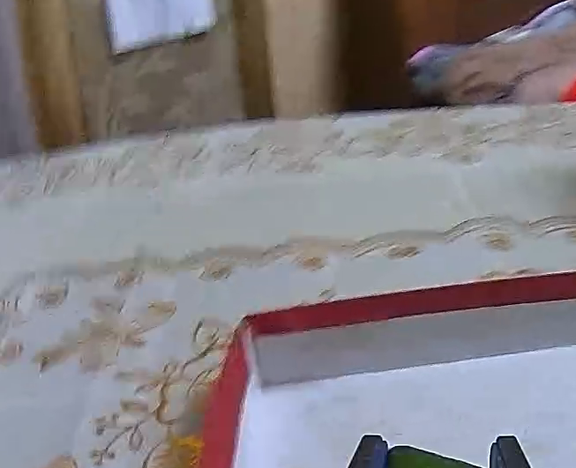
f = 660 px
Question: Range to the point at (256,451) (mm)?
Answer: Close to 236mm.

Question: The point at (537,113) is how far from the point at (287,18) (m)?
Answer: Just about 0.646m.

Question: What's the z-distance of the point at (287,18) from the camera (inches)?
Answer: Somewhere near 44.3in.

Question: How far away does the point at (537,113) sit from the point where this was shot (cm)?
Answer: It's roughly 58.6cm from the lens.

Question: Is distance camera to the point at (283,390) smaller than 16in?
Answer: Yes.

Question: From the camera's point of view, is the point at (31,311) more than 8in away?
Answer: Yes.

